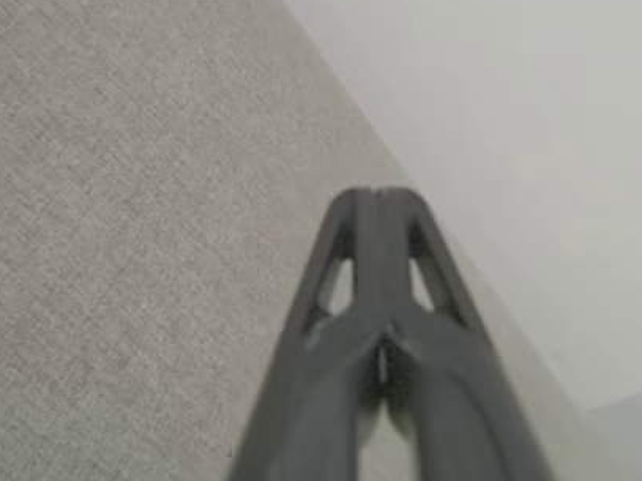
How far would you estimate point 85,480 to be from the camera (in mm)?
212

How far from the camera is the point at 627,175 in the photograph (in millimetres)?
692

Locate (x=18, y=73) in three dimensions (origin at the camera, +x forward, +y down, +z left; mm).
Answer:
(236, -50, 91)

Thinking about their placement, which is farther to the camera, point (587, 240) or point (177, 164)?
point (587, 240)

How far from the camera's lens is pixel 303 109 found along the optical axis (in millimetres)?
389

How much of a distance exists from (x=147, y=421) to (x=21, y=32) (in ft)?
0.404

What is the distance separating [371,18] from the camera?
0.615 meters

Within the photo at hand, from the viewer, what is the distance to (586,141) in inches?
26.42

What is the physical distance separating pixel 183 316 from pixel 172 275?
0.013 m

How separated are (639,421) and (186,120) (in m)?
0.800

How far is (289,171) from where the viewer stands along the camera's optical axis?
346 mm

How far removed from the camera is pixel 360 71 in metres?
0.652

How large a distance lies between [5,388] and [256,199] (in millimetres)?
133

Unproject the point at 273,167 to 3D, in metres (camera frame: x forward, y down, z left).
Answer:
(0.338, -0.032, 0.020)

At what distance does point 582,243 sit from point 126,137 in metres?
0.583

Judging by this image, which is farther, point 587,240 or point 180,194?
point 587,240

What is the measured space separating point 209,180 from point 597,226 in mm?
537

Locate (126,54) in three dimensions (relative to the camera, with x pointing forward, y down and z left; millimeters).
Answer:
(281, -67, 70)

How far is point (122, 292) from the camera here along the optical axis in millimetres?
241

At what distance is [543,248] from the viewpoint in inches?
30.07
